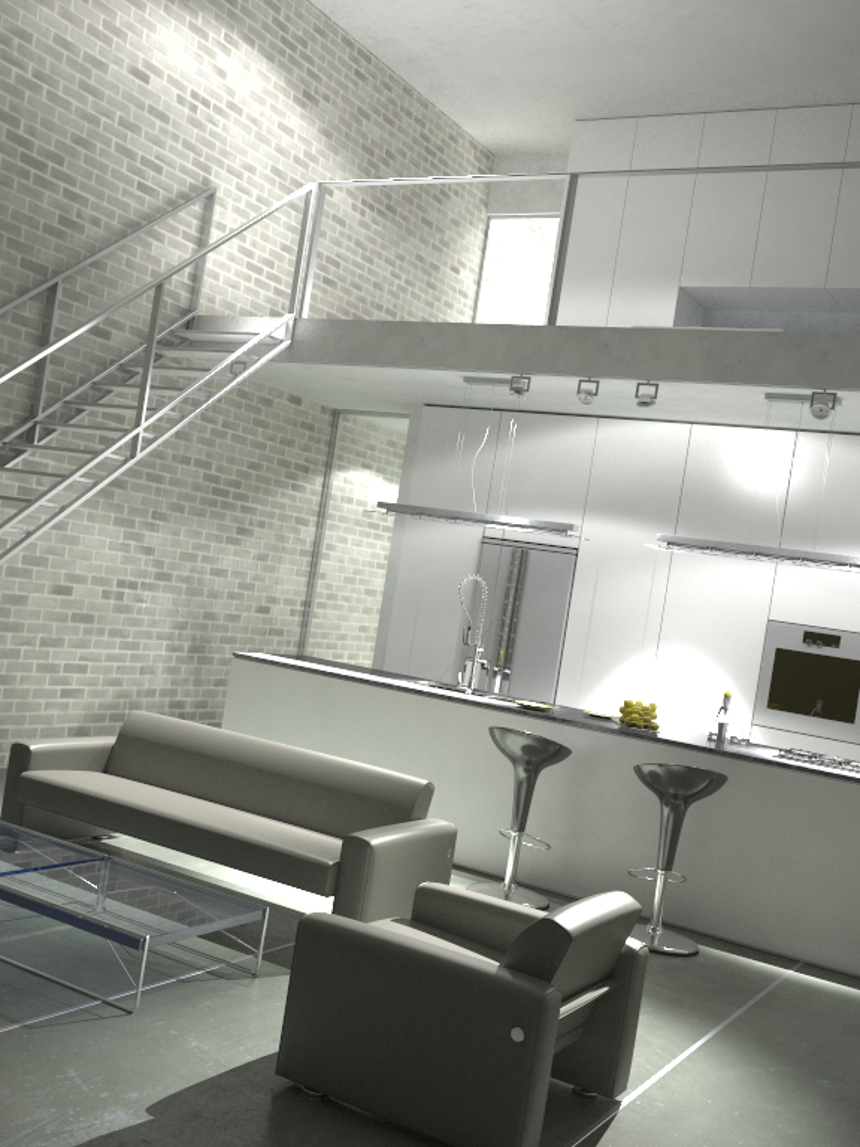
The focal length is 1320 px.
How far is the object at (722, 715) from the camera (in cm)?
757.9
